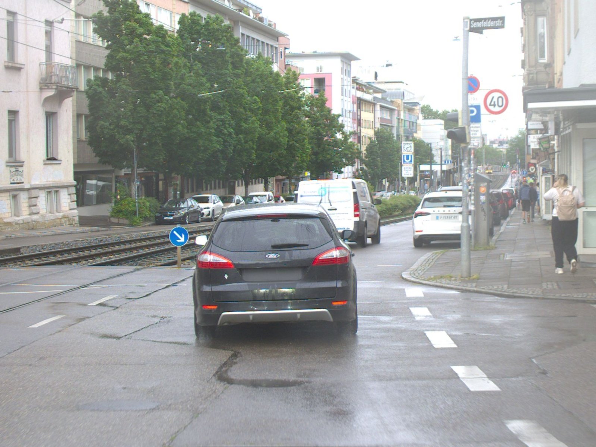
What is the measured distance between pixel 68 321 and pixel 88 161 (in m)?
57.9

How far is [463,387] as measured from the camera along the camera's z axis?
1058cm

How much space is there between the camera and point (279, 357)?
12929 millimetres

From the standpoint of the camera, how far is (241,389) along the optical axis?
1066cm

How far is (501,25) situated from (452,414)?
1234 cm

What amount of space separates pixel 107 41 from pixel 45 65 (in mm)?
20147

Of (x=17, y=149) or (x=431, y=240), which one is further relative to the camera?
(x=17, y=149)

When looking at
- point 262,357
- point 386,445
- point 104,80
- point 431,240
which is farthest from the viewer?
point 104,80

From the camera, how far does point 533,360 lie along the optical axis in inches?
476

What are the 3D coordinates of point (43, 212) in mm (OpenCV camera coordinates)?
(-11496, -514, 57397)

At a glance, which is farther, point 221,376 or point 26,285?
point 26,285

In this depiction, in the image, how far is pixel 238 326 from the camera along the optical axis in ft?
42.9

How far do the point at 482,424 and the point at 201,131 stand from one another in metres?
69.3

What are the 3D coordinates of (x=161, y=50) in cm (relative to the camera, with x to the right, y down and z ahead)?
(-747, -945, 6995)

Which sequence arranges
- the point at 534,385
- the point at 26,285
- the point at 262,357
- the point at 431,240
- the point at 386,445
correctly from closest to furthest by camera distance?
the point at 386,445 < the point at 534,385 < the point at 262,357 < the point at 26,285 < the point at 431,240

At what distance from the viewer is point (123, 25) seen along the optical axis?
70231 mm

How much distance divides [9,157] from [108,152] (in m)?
16.3

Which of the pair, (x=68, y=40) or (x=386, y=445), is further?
(x=68, y=40)

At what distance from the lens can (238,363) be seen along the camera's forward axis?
12.3 metres

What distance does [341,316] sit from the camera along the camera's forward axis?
13.0 m

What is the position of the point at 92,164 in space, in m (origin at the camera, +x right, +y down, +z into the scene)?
(-12.14, -3.47, 75.32)

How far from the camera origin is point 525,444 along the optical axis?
810 centimetres

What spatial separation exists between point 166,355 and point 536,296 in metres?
7.64
